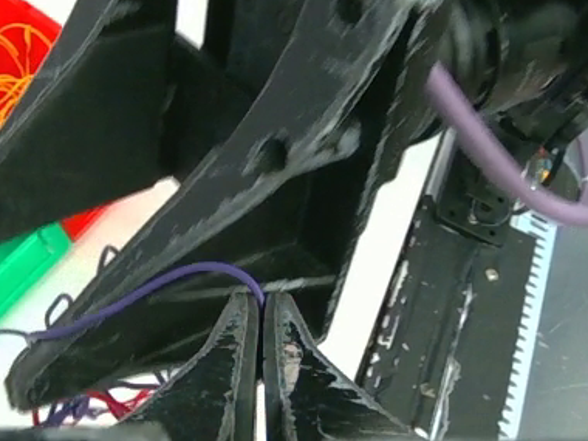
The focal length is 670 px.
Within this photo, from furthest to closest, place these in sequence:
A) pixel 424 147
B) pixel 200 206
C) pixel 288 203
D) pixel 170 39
1. pixel 424 147
2. pixel 170 39
3. pixel 288 203
4. pixel 200 206

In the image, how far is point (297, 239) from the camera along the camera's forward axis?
175 mm

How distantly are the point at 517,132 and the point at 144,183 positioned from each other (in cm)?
45.4

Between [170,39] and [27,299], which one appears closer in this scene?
[170,39]

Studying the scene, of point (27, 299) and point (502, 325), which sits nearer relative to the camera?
point (27, 299)

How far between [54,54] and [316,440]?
14.4 cm

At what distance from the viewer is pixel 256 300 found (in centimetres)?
13.4

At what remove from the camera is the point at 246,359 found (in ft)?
0.333

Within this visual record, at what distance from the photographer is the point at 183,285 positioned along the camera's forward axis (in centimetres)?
15.5

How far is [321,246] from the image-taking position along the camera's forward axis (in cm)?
17.2

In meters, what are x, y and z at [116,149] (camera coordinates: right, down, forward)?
(-0.053, -0.021, 0.199)

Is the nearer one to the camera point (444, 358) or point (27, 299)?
point (27, 299)

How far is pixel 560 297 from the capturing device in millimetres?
604

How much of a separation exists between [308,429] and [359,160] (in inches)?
3.43

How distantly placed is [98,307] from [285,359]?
60 mm

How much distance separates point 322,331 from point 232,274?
1.55 inches

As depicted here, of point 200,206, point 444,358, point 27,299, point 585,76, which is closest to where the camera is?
point 200,206

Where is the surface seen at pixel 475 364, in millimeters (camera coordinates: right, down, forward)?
(147, 117, 547)

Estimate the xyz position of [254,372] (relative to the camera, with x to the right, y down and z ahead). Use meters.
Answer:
(-0.006, 0.023, 0.101)

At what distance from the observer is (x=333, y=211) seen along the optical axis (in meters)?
0.164

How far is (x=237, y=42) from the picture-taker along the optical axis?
18.0 cm

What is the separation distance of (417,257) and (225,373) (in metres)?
0.505

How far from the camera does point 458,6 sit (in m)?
0.193
